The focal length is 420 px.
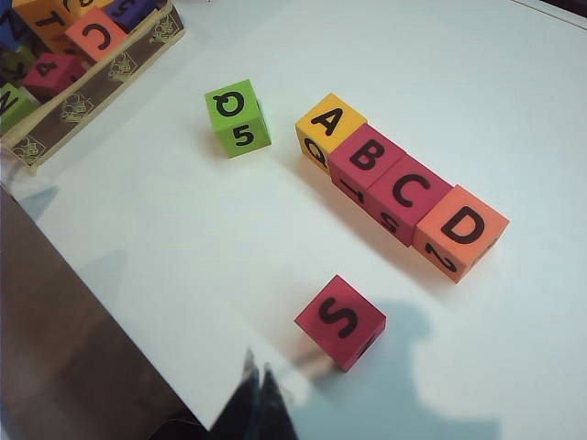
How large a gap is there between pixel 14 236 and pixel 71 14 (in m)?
1.175

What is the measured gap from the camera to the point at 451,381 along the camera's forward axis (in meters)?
0.334

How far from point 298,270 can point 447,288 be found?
13.3 cm

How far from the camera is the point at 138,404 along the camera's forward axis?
1.117 metres

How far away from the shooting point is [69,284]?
4.247 ft

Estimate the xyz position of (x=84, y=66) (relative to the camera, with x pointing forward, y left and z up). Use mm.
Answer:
(509, 260, 185)

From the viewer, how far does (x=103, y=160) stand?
1.607 feet

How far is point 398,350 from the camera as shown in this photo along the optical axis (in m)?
0.351

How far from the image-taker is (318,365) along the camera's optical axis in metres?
0.357

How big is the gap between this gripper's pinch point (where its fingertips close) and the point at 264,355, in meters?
0.285

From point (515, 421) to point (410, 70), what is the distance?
354 millimetres

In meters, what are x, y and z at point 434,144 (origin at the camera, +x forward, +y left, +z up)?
(0.423, -0.137, 0.075)

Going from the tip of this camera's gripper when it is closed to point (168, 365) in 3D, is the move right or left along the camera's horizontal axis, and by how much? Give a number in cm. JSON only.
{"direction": "left", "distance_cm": 10.9}

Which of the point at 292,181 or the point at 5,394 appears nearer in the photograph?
the point at 292,181

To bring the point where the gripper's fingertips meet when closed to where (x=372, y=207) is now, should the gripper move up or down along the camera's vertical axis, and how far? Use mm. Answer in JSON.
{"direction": "up", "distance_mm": 47}

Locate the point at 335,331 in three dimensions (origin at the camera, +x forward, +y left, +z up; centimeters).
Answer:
(31.6, -2.8, -8.6)

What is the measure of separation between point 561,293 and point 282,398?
0.248 metres

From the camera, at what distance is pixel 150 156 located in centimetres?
48.0

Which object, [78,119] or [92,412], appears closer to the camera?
[78,119]

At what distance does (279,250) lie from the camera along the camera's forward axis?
40.5 centimetres

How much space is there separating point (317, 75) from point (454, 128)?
0.166m

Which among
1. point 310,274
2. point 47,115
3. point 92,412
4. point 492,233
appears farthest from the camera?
point 92,412

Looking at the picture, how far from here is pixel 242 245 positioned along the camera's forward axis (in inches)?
16.32

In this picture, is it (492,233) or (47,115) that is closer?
(492,233)

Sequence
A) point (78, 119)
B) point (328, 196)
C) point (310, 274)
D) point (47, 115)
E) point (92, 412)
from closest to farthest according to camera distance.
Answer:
1. point (310, 274)
2. point (328, 196)
3. point (47, 115)
4. point (78, 119)
5. point (92, 412)

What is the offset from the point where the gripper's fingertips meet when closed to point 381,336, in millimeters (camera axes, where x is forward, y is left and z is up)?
(261, -79, -64)

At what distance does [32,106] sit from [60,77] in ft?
0.156
